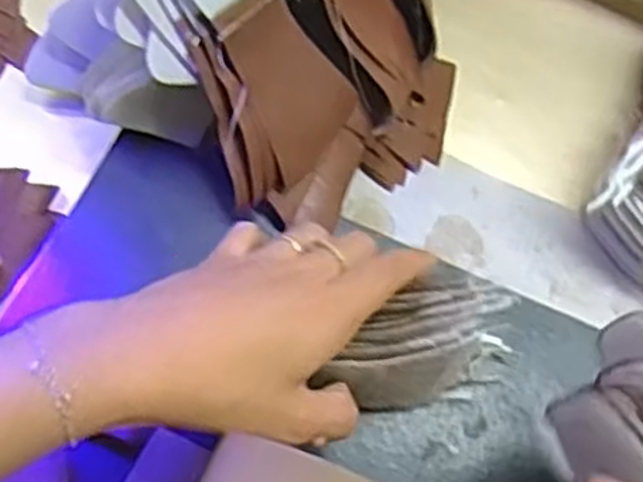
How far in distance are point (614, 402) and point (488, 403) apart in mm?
104

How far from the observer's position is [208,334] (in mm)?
331

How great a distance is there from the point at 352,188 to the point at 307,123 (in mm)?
55

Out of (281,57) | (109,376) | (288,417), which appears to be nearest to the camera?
(109,376)

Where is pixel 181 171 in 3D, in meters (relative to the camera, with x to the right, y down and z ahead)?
(-0.072, -0.035, 0.460)

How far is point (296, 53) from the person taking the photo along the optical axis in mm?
437

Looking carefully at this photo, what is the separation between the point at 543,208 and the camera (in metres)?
0.500

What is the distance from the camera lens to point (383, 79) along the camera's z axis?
0.469 meters

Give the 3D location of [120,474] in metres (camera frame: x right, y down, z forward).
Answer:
(-0.088, 0.101, 0.396)

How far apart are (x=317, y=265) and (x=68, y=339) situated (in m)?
0.110

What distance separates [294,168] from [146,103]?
80 mm

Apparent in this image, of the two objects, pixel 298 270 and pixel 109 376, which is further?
pixel 298 270

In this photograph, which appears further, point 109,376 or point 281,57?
point 281,57

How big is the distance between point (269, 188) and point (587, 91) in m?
0.207

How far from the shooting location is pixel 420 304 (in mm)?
392

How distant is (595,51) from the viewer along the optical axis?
21.33 inches

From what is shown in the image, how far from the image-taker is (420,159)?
500mm

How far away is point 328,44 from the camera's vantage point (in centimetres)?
45.4

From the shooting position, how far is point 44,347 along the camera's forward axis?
31.3 cm

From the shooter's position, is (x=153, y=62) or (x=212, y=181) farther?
(x=212, y=181)

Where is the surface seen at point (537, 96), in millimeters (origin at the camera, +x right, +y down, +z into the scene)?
(123, -83, 529)

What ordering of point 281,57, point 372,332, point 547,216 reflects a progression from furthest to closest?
point 547,216 > point 281,57 > point 372,332

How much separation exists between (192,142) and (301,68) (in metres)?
0.069
